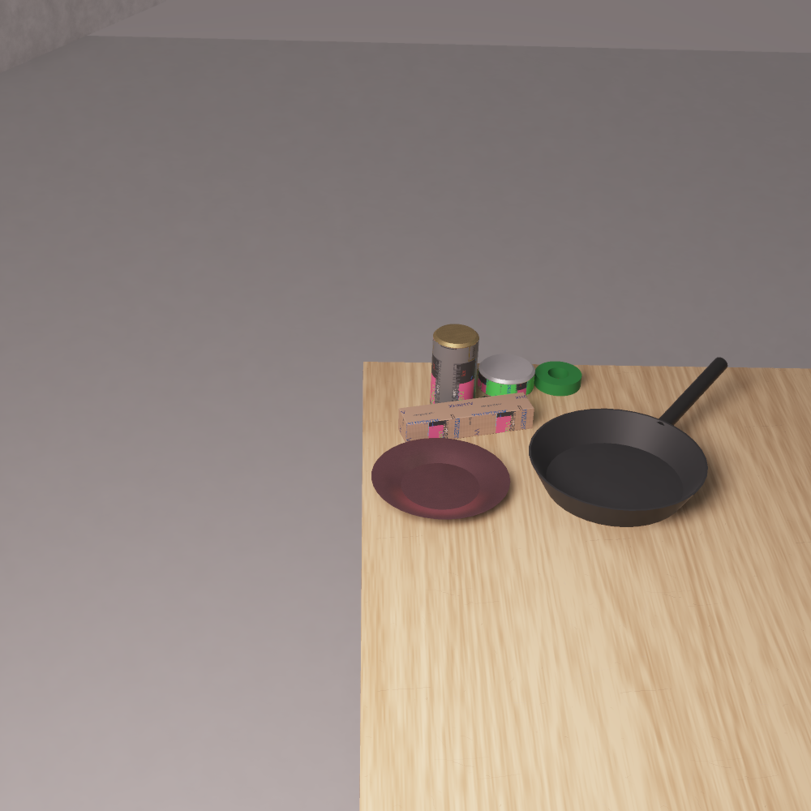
Need the can @ x=453, y=363's length. [m] Digits only. Answer: 0.11
If you measured the box with a tape, what would you get along its longest side? [m] Digits only. Answer: 0.20
Any idea how wide the box is? [m] Digits only. Answer: 0.05
Please give distance of the pan @ x=623, y=461 from the plate @ x=440, y=478. [m] Digits only. Answer: 0.26
Give your best guess for how wide the can @ x=453, y=363 is. [m] Digits only. Answer: 0.06
Estimate the camera's range to the pan. [m] Digits only. Answer: 1.88
Estimate, in the real 3D scene, the distance from the can @ x=453, y=363 to the box @ x=466, y=418. [m] Digits only. Answer: 0.08
